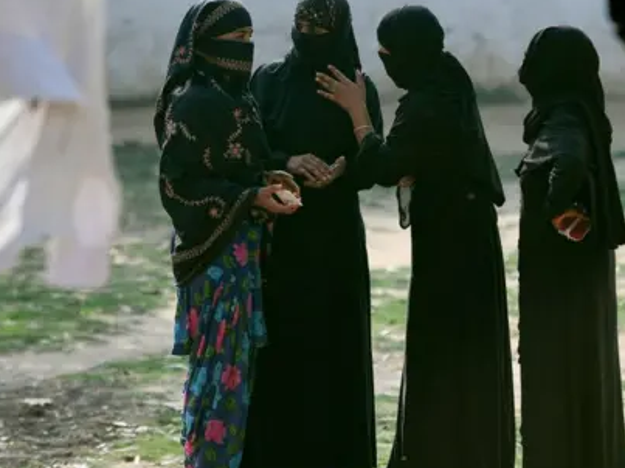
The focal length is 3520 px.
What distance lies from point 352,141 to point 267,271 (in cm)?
59

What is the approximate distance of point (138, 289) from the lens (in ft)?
76.1

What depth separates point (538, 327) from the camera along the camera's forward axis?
42.2 feet

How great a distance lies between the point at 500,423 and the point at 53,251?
364 centimetres

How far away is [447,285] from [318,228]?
0.63 metres

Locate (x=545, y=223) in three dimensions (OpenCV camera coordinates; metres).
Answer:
(0.84, -0.04, 12.77)

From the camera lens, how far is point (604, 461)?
12783 millimetres

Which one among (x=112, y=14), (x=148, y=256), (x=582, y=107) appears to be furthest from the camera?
(x=112, y=14)

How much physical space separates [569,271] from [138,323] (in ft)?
28.7

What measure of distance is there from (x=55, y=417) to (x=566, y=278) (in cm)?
488

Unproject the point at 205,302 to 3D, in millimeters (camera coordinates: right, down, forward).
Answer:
(-385, 249, 12694)

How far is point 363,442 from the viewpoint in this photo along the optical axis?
13347 mm

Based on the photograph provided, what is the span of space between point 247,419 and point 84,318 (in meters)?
8.33

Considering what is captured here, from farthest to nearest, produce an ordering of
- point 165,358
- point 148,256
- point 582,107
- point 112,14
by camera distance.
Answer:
point 112,14, point 148,256, point 165,358, point 582,107

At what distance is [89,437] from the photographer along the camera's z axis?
53.6 feet

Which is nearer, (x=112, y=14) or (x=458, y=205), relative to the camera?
(x=458, y=205)

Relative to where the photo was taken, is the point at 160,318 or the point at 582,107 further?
the point at 160,318

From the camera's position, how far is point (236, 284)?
1271 centimetres

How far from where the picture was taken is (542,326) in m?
12.8

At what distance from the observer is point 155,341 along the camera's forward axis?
2028 centimetres

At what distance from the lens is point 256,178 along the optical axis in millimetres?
12713

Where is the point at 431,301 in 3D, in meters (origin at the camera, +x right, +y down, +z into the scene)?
(0.44, 0.25, 13.08)
